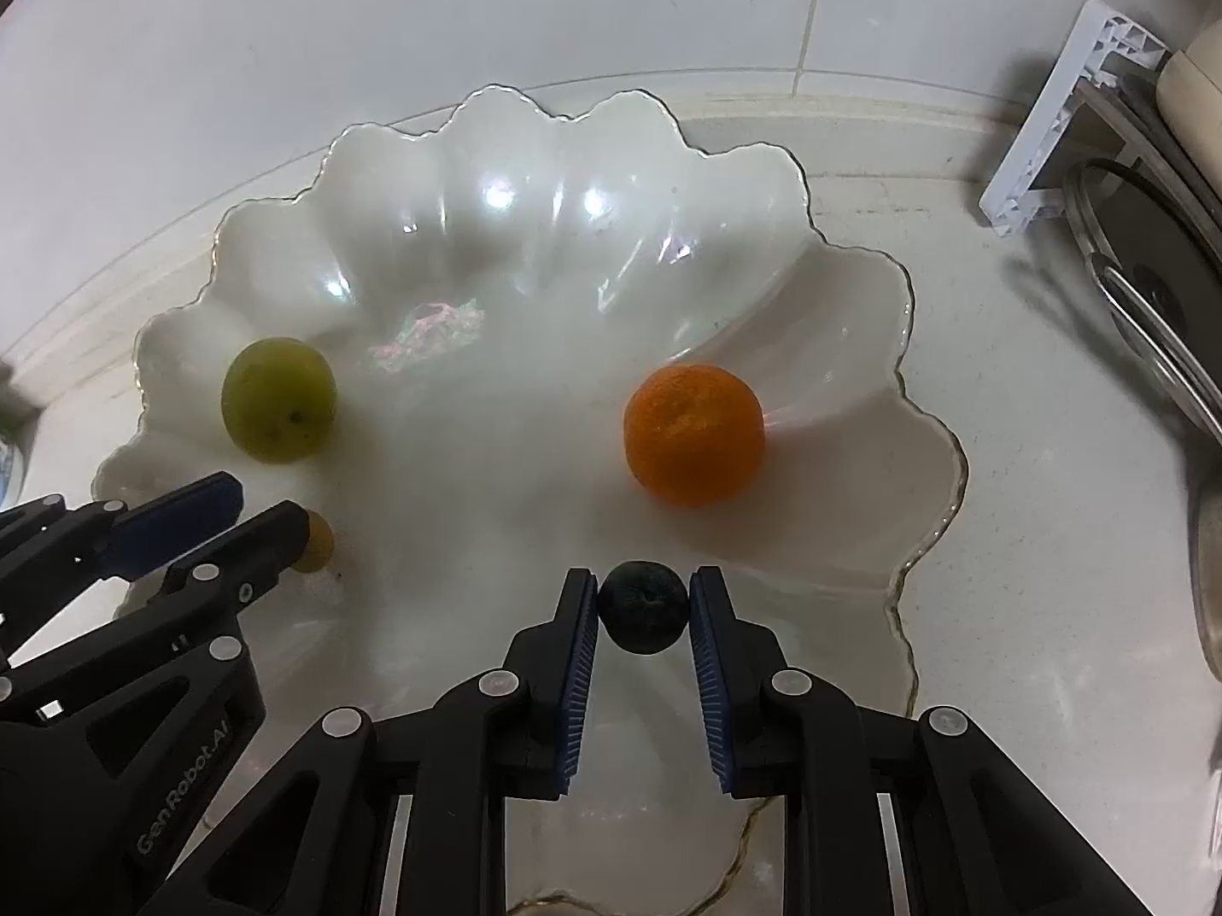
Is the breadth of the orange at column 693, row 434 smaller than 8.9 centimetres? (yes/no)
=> yes
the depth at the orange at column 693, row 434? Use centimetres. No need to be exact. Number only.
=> 15
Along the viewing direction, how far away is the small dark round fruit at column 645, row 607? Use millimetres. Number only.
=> 115
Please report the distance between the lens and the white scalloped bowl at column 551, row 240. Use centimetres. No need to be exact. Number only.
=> 21
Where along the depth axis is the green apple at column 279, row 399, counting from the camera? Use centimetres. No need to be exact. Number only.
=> 15
